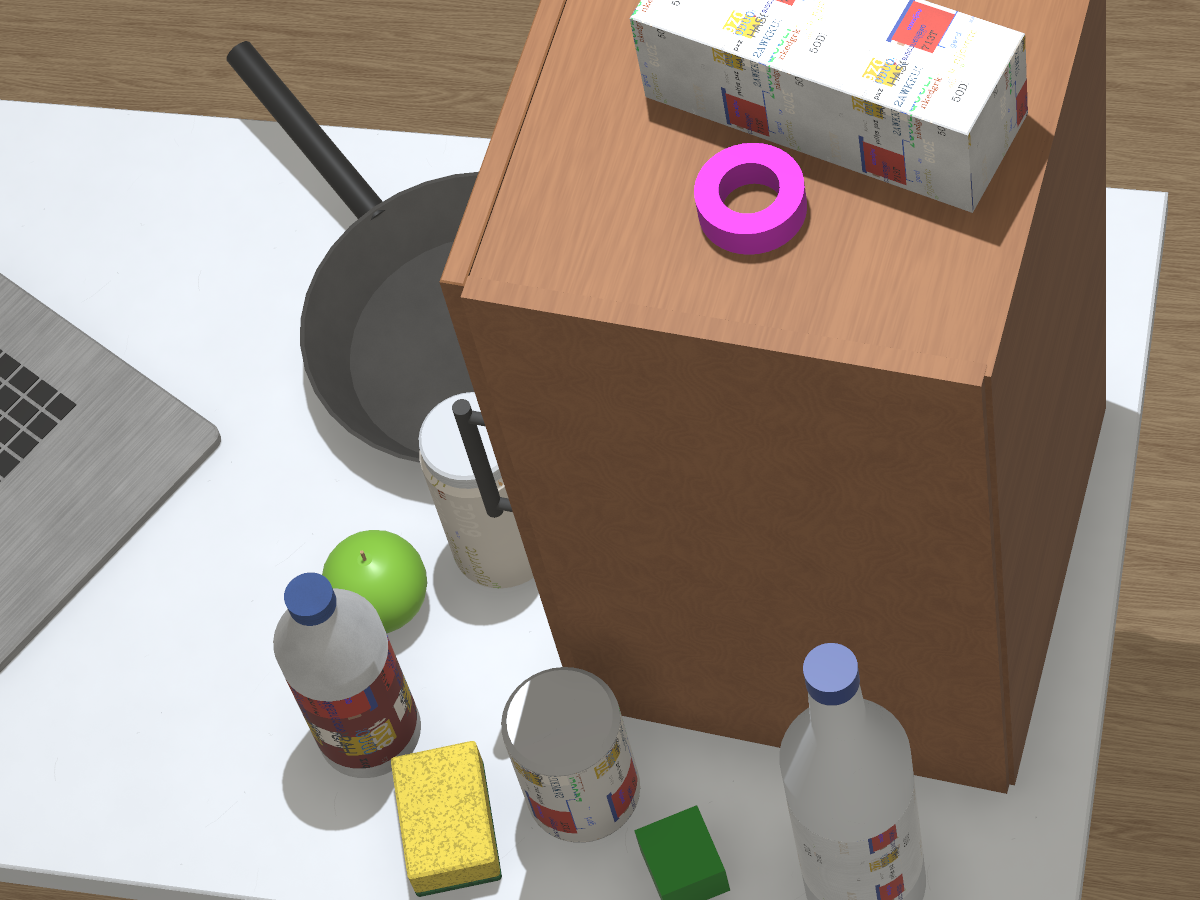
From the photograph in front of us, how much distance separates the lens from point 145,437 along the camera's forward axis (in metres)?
2.27

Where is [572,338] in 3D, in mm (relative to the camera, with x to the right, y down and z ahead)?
(-14, -58, 1714)

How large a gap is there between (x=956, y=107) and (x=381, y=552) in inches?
25.15

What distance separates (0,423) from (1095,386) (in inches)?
30.01

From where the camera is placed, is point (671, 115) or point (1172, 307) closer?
point (671, 115)

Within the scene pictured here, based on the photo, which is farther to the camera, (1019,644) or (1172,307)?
(1172,307)

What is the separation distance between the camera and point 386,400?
2.27 m

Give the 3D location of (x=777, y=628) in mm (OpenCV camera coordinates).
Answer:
(106, 106, 1948)

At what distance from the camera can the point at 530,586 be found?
7.165ft

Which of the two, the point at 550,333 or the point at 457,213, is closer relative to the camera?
the point at 550,333

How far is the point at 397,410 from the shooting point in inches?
89.12

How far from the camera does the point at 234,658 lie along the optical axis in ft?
7.17

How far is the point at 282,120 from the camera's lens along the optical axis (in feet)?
7.66

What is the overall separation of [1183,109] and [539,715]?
56.80 inches

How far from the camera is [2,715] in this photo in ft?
7.18

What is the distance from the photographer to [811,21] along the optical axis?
5.517 feet

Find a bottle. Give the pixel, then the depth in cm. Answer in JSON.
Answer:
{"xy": [345, 677], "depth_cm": 201.2}

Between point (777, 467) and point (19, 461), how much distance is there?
0.71 meters
